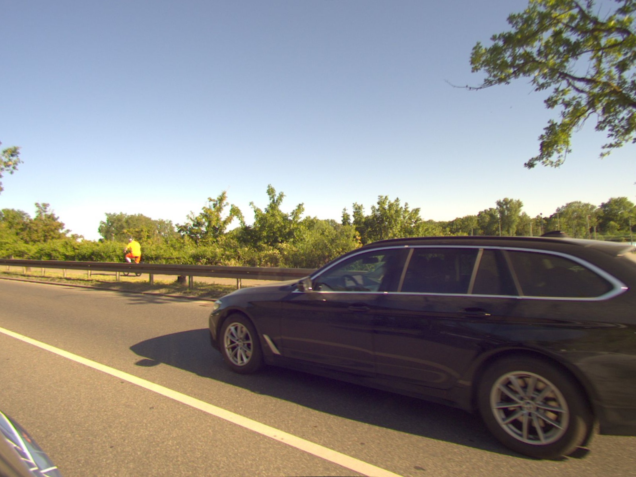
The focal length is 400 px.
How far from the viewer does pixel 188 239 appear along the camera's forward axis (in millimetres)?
20784

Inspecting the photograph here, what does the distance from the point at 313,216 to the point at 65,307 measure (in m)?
9.66

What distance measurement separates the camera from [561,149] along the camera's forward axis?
854cm

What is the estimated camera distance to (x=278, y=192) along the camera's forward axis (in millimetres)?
19986

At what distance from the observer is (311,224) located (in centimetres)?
1704

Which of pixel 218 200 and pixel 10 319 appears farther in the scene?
pixel 218 200

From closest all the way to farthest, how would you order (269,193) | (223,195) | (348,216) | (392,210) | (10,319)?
(10,319), (392,210), (348,216), (269,193), (223,195)

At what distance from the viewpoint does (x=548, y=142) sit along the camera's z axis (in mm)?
8158

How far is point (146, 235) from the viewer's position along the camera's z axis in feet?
104

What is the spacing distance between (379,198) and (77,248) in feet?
64.1

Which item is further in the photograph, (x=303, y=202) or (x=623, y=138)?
(x=303, y=202)

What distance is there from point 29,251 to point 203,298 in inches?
1083

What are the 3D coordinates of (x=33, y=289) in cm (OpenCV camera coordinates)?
(-934, 164, 1334)

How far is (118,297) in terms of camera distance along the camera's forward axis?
1102 centimetres

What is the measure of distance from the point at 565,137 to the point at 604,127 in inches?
29.0

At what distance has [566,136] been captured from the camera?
8082 mm

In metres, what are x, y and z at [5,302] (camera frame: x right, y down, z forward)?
(-8.01, 1.59, 10.46)

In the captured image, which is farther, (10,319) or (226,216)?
(226,216)

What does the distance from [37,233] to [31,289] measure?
26.3 meters

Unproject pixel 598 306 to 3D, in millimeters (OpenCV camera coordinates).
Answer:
(2080, 488, 2876)

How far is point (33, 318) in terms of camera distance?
813 cm

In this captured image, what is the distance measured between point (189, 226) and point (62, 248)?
10.2m

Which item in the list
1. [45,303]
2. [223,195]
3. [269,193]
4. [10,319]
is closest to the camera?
[10,319]
